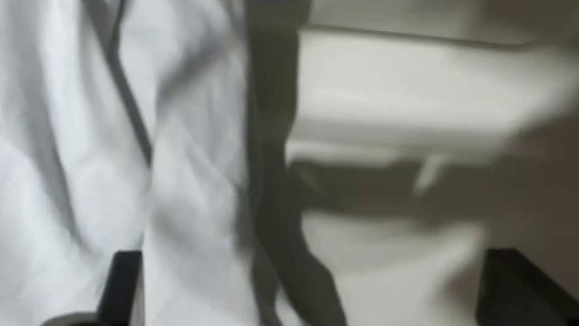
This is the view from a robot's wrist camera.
Can you tell how far pixel <470, 137> is from the camera?
Answer: about 31.4 centimeters
Camera distance of pixel <249, 87>?
Answer: about 25.8 centimeters
Estimate depth: pixel <136, 62>.
Answer: about 24.5 centimeters
How far would I have to move to get from pixel <249, 87> to pixel <83, 272> in a straight line?
Answer: about 10.1 centimeters
